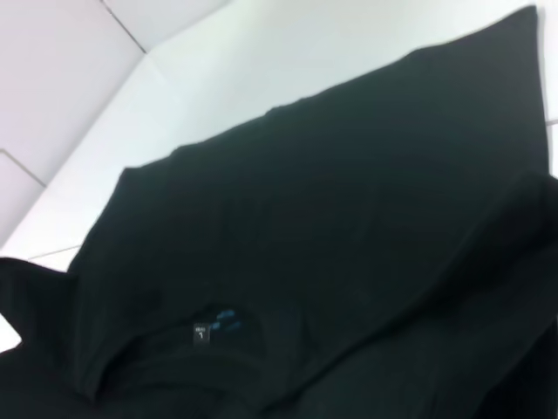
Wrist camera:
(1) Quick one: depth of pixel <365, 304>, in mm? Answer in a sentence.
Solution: The range from the camera to pixel <365, 304> is 337 millimeters.
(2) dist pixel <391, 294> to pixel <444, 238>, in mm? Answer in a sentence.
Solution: Pixel <391, 294> and pixel <444, 238> sit about 49 millimeters from each other.
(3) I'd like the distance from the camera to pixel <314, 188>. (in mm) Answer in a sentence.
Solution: The photo places pixel <314, 188> at a depth of 446 millimeters.
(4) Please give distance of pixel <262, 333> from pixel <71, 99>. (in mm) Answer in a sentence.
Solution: The straight-line distance between pixel <262, 333> and pixel <71, 99> is 799 millimeters.
